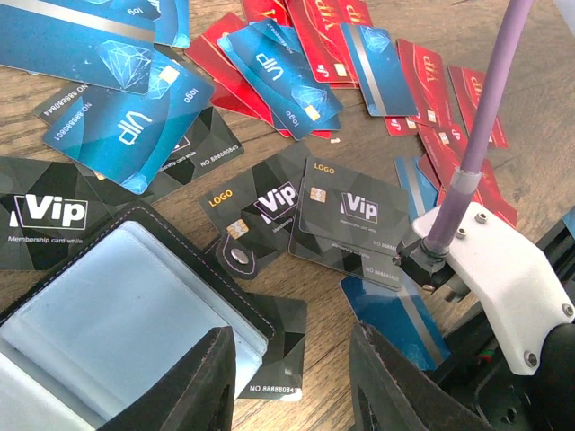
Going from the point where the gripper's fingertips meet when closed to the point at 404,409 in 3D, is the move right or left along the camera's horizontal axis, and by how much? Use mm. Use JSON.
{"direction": "right", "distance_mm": 18}

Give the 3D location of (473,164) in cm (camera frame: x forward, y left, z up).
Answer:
(12.8, -6.7, 2.0)

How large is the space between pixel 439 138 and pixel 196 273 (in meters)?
0.233

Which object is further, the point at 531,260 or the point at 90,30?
the point at 90,30

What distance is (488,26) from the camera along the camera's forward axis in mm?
393

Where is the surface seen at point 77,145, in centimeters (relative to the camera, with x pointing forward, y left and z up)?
(17.7, 10.8, 3.7)

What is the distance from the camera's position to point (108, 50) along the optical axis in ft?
0.649

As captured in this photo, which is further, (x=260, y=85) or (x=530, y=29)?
(x=530, y=29)

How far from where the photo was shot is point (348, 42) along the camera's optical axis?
0.283 meters

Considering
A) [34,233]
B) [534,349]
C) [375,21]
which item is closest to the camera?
[534,349]

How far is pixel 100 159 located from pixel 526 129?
0.397 meters

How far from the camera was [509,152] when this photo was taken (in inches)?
13.38

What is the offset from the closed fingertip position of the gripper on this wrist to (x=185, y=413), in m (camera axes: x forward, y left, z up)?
(-0.038, 0.018, 0.003)

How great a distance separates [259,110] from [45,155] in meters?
0.123

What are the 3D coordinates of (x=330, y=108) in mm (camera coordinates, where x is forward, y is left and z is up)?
(256, -28, 80)

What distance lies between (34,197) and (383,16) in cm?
30.9

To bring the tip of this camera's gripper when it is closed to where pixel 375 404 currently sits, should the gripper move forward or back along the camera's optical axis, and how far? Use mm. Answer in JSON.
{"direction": "back", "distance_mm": 22}

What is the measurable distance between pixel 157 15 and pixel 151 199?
0.400ft

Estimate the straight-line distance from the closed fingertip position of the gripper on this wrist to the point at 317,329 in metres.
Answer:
0.116

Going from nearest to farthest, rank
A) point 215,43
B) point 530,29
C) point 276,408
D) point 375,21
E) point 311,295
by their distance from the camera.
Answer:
point 276,408, point 311,295, point 215,43, point 375,21, point 530,29

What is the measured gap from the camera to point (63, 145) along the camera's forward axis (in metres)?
0.174

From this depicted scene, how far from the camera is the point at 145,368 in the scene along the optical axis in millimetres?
153

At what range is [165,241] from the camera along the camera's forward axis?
6.97 inches

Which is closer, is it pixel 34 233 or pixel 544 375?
pixel 544 375

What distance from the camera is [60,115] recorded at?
0.586 feet

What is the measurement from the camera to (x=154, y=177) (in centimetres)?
19.0

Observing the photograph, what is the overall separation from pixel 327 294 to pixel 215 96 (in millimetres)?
142
